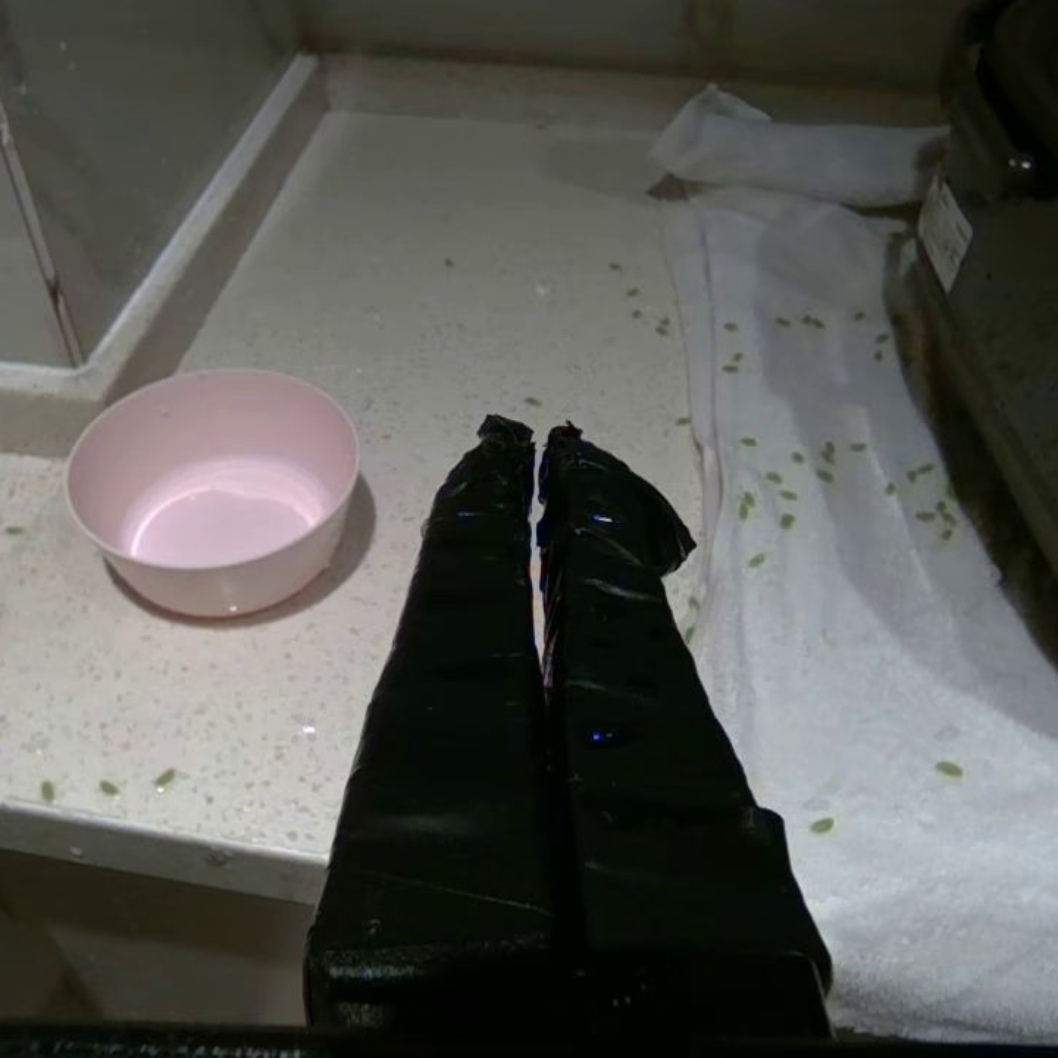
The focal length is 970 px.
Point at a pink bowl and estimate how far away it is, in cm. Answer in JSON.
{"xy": [213, 468], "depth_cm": 44.1}
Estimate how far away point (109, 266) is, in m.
0.446
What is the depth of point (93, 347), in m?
0.437
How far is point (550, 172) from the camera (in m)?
0.663
